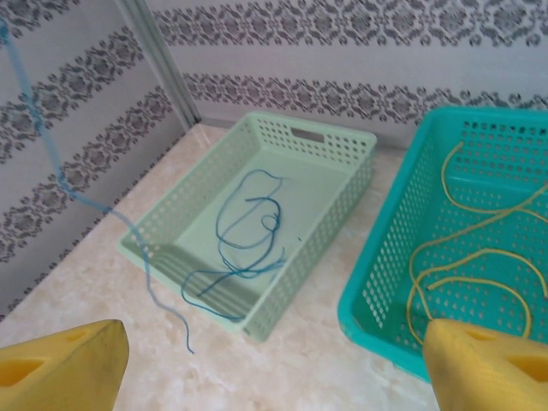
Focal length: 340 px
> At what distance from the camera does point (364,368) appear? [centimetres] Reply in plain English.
The z-distance from the camera to point (364,368) is 37.1 centimetres.
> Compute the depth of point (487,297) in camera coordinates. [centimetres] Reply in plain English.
Point (487,297) sits 38.0 centimetres from the camera.
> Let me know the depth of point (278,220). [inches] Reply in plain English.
The estimated depth of point (278,220) from the camera is 21.2 inches.
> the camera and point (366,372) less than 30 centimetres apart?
No
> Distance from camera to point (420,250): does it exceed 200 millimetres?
Yes
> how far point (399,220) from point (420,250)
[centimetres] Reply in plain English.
The real-world distance between point (399,220) and point (420,250) is approximately 8.0 centimetres.
